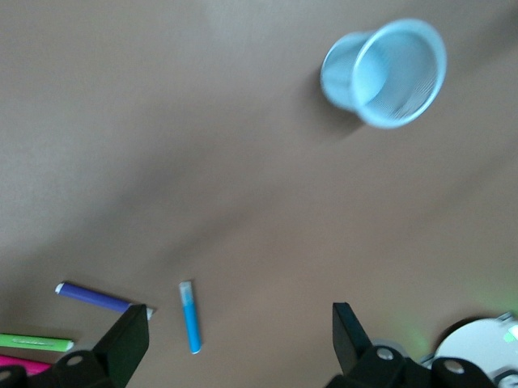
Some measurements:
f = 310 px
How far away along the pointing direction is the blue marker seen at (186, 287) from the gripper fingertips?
~27.9 cm
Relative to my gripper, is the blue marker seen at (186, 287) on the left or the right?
left
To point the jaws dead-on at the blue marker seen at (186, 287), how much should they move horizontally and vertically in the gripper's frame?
left 9.4 cm; down 10.7 cm
